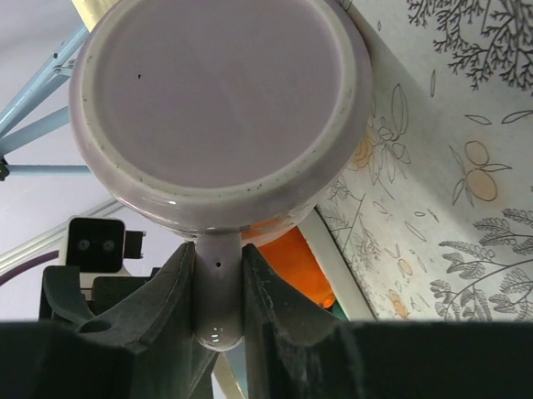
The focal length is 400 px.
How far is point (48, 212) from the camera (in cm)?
97.1
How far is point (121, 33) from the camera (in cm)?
14.0
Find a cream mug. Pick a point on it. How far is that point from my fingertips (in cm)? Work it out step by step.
Where the fingertips would meet: at (219, 250), depth ≈ 14.9 cm
Cream mug: at (222, 81), depth ≈ 13.1 cm
Forward = object depth − fingertip depth = 13.1 − 14.9 = -1.8 cm
Right of the fingertips ≈ 0.1 cm
Down from the fingertips ≈ -5.8 cm
Total distance = √(forward² + right² + down²) = √((-1.8)² + 0.1² + (-5.8)²) = 6.1 cm
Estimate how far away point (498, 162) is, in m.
0.10
